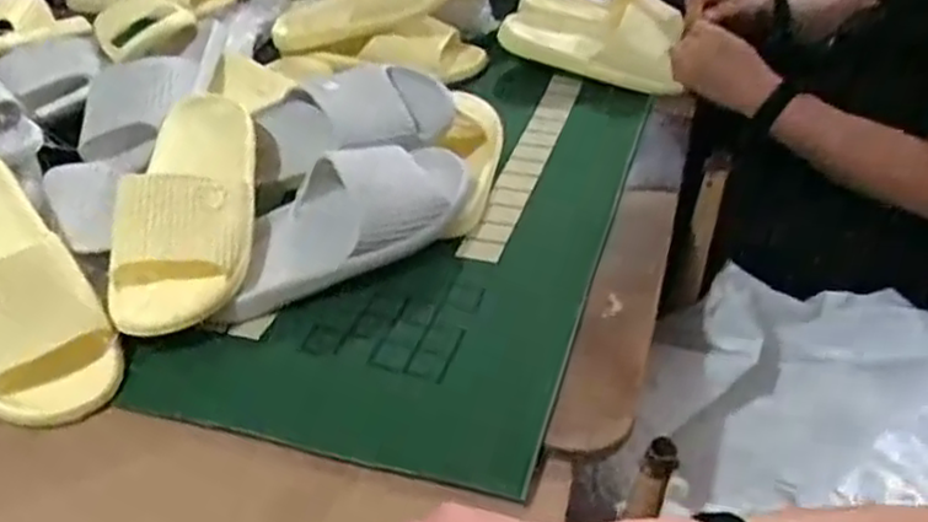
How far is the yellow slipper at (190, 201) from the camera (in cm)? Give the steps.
Opposite edges: (193, 95), (175, 333)
True size across the view ~ 20.4 cm
Apparent size = sqrt((193 - 175)**2 + (333 - 95)**2) = 239 px
Focal length ~ 850 px
Depth = focal length * true size / apparent size = 850 * 20.4 / 239 = 72.6 cm
